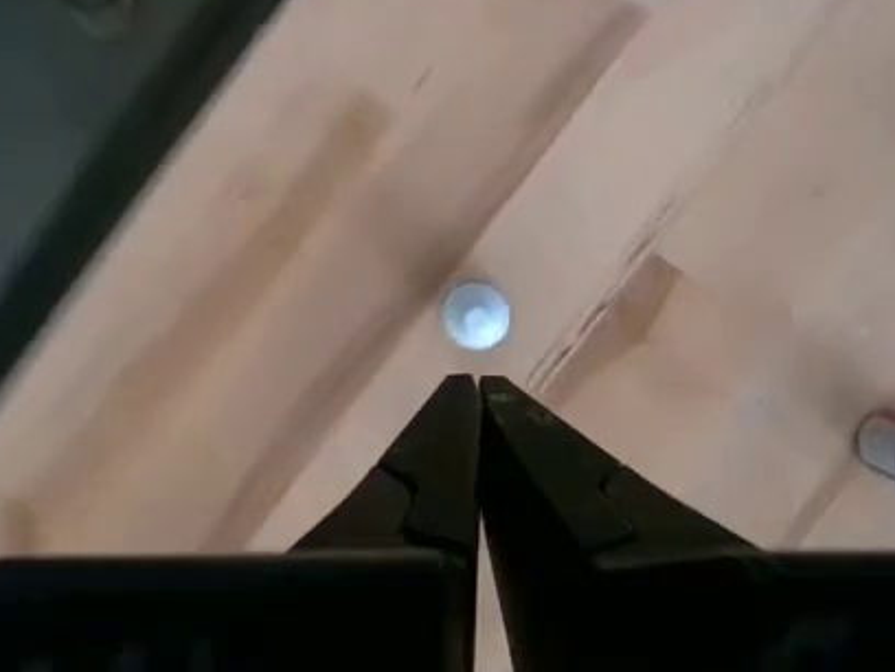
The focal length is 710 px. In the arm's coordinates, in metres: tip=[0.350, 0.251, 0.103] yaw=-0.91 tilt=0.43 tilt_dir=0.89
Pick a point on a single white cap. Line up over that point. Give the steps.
Single white cap: pixel (474, 315)
Where the gripper would land: (480, 361)
Error right in the image: about -0.001 m
Error up in the image: about 0.013 m
Image right, in the arm's axes = (cos(yaw), sin(yaw)) = (cos(-0.91), sin(-0.91)) = (0.614, -0.790)
Image up, in the arm's axes = (-sin(yaw), cos(yaw)) = (0.790, 0.614)
Move = error right * image right + error up * image up = -0.001 * (0.614, -0.790) + 0.013 * (0.790, 0.614) = (0.010, 0.009) m
Target = tip + move = (0.350, 0.251) + (0.010, 0.009) = (0.360, 0.260) m
Length of the move = sqrt(0.010^2 + 0.009^2) = 0.013 m
Lined up to begin with (within 0.02 m)? 0.013 < 0.02, so yes
